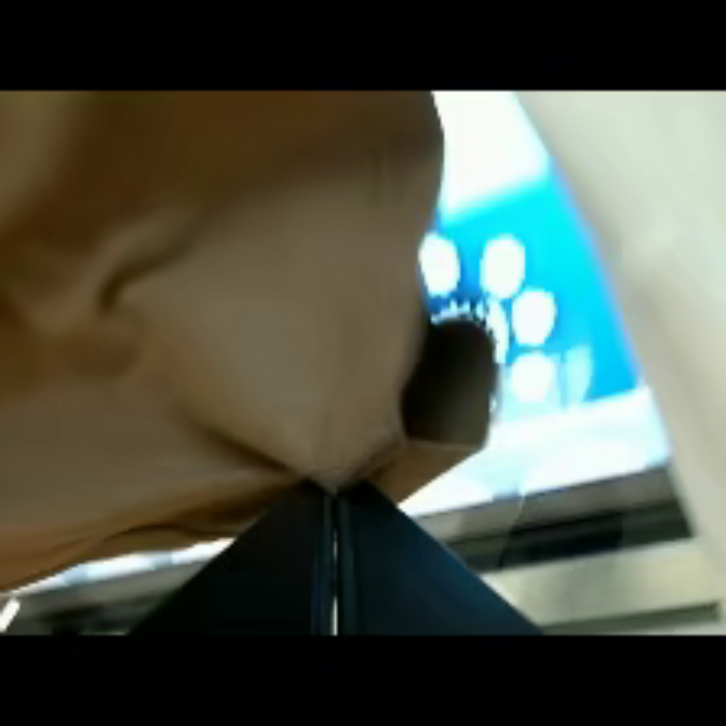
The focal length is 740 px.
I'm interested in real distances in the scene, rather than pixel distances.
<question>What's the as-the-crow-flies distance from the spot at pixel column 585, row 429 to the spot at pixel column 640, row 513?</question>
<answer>3.9 cm</answer>
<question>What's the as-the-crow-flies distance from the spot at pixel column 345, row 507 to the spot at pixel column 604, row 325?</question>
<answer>16.9 cm</answer>
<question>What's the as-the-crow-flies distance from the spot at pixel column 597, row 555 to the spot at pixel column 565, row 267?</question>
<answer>11.6 cm</answer>
